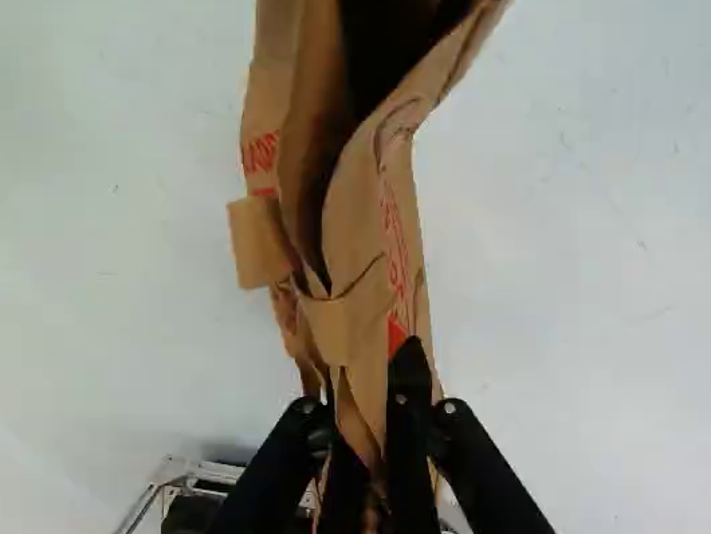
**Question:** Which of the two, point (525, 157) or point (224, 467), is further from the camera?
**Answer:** Point (224, 467)

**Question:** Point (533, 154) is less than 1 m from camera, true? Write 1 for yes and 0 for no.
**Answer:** 1

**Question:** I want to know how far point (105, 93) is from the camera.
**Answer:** 0.479 m

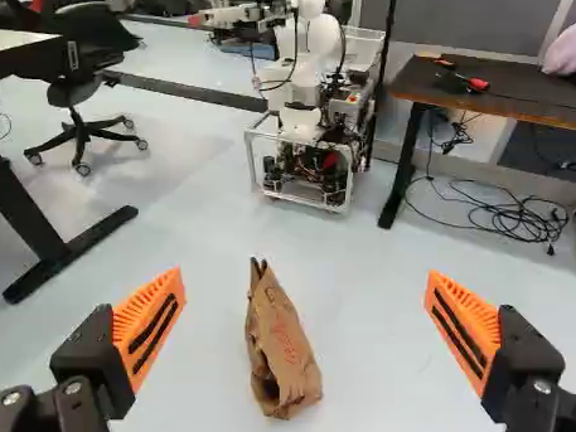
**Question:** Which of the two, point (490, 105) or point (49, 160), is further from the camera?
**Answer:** Point (49, 160)

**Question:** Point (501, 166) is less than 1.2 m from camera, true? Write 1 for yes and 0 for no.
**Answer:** 0

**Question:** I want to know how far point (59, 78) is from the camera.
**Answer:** 1.747 m

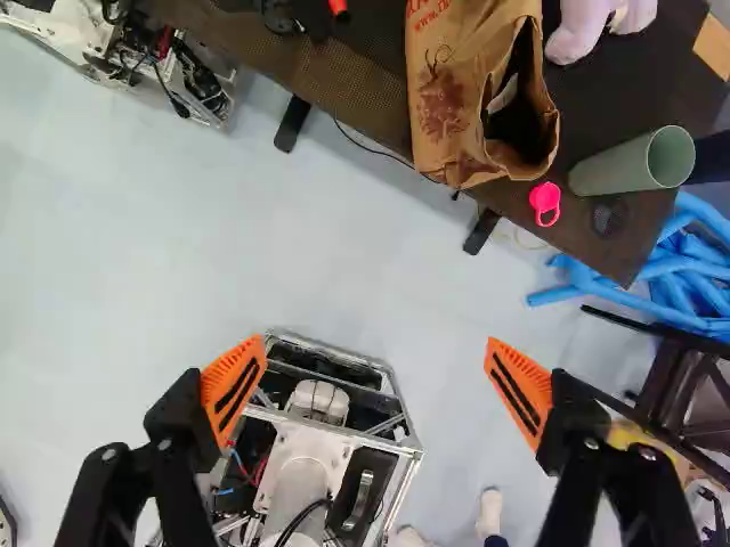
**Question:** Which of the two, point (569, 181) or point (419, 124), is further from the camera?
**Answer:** Point (569, 181)

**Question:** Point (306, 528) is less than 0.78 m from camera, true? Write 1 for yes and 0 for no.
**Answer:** 1

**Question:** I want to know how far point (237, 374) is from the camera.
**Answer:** 0.142 m

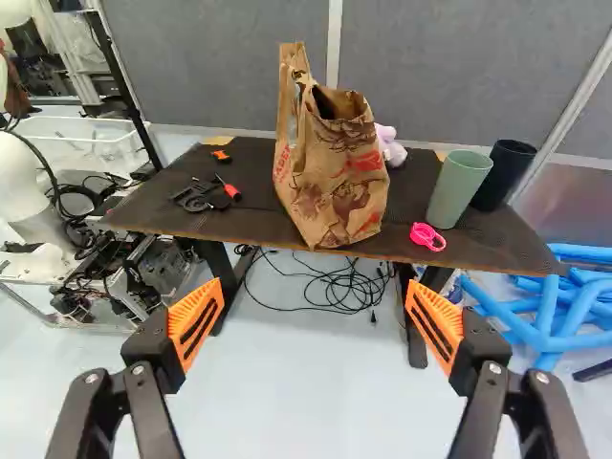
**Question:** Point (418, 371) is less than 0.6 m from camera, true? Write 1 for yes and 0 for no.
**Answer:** 0

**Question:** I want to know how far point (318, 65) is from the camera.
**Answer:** 0.858 m

